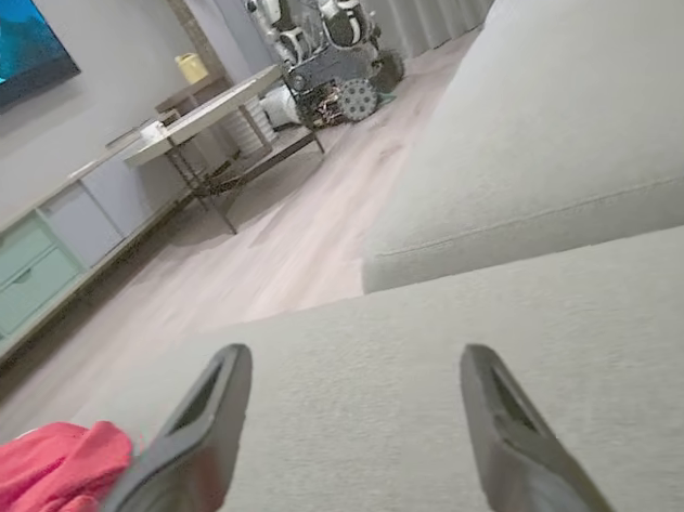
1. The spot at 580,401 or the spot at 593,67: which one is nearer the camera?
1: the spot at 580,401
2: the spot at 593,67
1
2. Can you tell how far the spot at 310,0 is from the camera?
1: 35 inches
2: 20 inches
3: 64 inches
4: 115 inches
4
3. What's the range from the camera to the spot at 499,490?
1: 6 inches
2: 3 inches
2
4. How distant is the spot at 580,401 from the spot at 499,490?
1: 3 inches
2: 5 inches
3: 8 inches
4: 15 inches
3
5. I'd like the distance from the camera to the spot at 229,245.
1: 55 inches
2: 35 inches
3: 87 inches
3
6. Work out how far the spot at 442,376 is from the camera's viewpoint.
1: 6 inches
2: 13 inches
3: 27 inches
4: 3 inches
2
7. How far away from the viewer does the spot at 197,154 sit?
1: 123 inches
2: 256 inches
1
